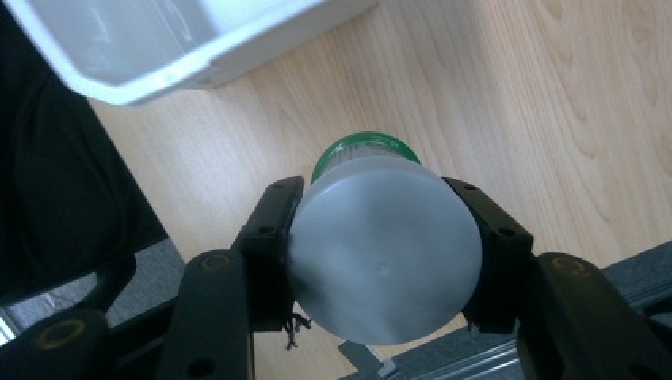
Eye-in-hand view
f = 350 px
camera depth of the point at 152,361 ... 6.4 centimeters
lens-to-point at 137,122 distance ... 25.8 centimeters
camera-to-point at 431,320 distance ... 7.9 centimeters
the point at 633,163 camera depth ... 29.3 centimeters
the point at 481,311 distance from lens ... 7.9 centimeters
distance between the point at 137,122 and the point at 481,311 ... 26.7 centimeters
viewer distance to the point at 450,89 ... 26.8 centimeters
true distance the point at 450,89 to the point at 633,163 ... 17.6 centimeters
